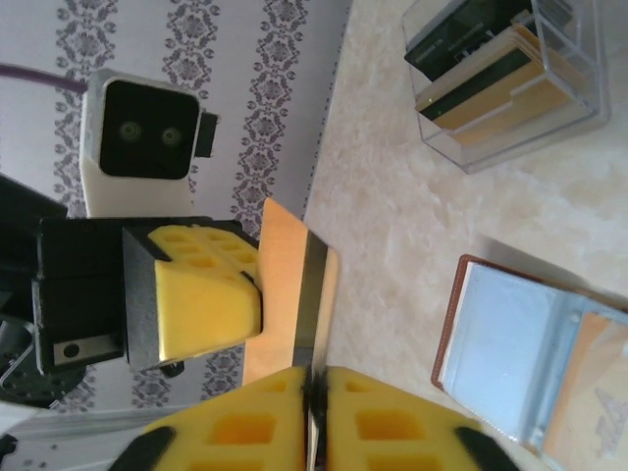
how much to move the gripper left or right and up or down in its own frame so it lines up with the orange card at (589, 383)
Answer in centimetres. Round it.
Right: 14 cm, down: 8 cm.
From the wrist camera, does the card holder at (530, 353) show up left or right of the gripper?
Right.
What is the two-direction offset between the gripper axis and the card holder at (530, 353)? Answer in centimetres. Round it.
Right: 13 cm, down: 9 cm.
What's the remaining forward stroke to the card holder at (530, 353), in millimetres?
106 mm.
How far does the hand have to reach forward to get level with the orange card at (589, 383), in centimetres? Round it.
8 cm.
